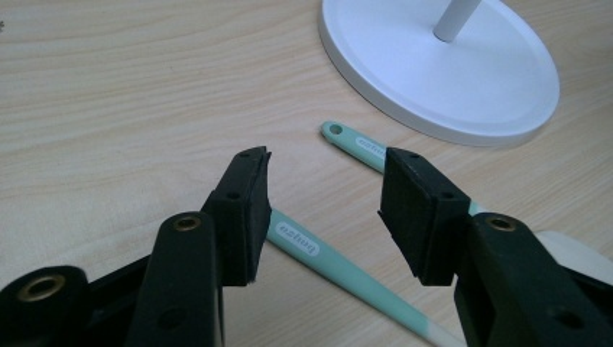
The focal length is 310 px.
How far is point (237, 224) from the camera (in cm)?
7.7
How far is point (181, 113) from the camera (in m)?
0.184
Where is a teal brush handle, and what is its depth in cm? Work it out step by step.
Location: (289, 236)
Edges: (356, 295), (369, 276)
Size in pixels = √((369 - 356)² + (295 - 276)²) = 23 px
True size ≈ 1.1 cm
Distance from the camera = focal length × true size / size in pixels = 310 × 1.1 / 23 = 14.8 cm
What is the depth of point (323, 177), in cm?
18.3
